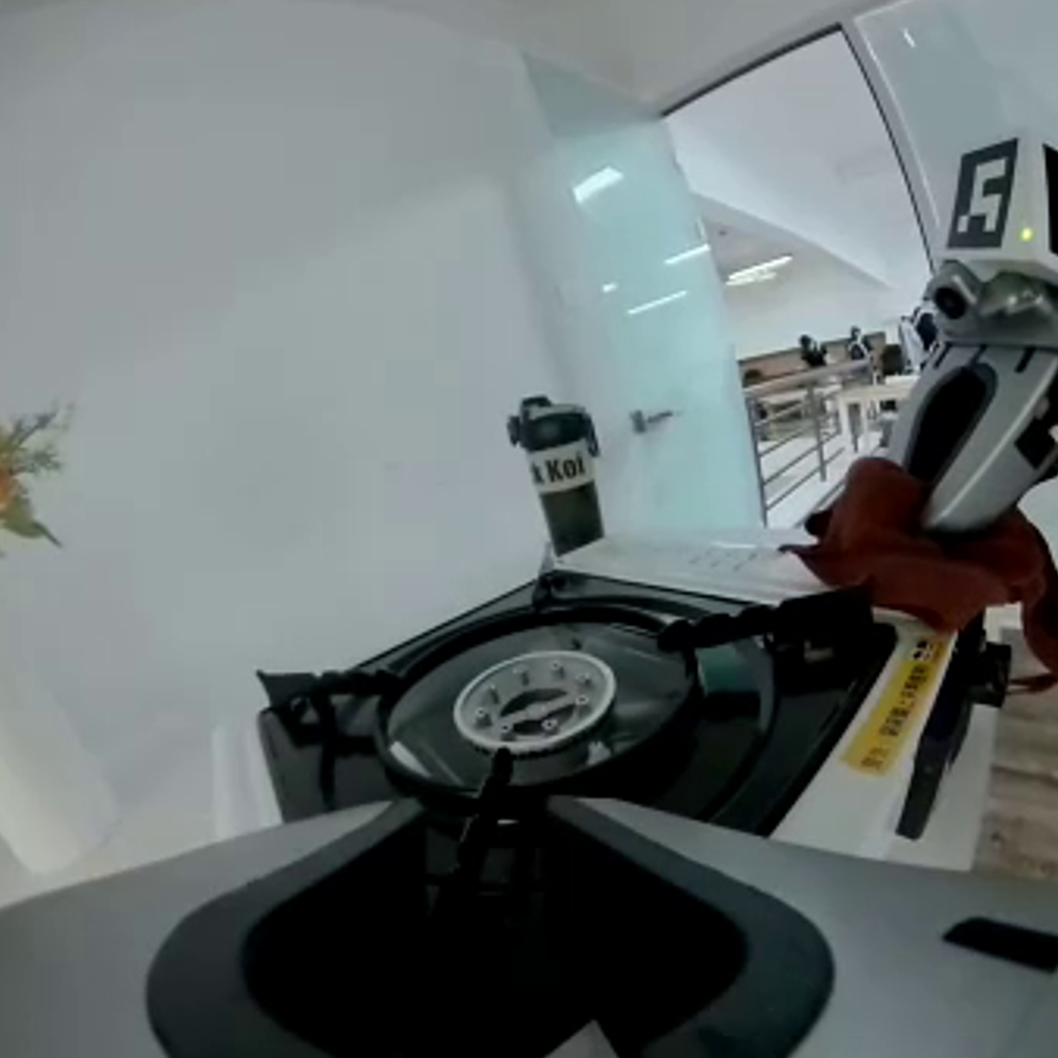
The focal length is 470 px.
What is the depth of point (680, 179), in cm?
155.6
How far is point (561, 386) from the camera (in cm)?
133.1
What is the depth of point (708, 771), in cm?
12.6
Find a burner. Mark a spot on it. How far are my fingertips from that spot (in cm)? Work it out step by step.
Where the fingertips would meet: pixel (513, 785), depth ≈ 11.0 cm
Burner: pixel (536, 690), depth ≈ 20.3 cm
Ahead = object depth - fingertip depth = 20.3 - 11.0 = 9.3 cm
Right of the fingertips ≈ 1.7 cm
Down from the fingertips ≈ 0.0 cm
Distance = √(ahead² + right² + down²) = √(9.3² + 1.7² + 0.0²) = 9.5 cm
